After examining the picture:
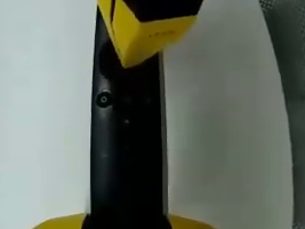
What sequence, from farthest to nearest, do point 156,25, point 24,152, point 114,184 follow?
point 24,152
point 114,184
point 156,25

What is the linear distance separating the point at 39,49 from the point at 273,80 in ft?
0.541

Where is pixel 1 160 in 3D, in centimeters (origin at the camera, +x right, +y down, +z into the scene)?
(-9.0, 3.0, 12.4)

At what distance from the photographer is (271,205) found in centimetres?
14.4

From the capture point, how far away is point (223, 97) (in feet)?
0.500

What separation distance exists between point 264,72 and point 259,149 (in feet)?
0.180

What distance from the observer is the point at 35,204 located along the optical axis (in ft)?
0.405

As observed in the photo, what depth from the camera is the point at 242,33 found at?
165mm

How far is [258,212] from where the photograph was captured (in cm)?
14.2

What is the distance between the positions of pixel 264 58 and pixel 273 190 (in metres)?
0.094

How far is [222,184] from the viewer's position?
0.466ft

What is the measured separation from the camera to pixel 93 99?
0.366 feet

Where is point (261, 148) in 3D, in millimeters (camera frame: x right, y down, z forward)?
(73, 24, 150)

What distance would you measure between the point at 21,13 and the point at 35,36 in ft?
0.081

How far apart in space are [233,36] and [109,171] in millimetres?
127

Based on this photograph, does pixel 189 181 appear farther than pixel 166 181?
Yes

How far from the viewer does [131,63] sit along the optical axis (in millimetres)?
110

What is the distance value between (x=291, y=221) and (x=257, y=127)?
78mm

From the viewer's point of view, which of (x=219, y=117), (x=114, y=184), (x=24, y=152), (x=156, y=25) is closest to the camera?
(x=156, y=25)

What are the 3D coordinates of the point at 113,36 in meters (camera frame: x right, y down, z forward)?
(-0.018, -0.036, 0.107)

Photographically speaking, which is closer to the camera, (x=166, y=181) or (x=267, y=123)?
(x=166, y=181)

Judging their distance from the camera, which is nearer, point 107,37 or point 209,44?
point 107,37

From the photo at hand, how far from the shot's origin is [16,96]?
13.3 centimetres
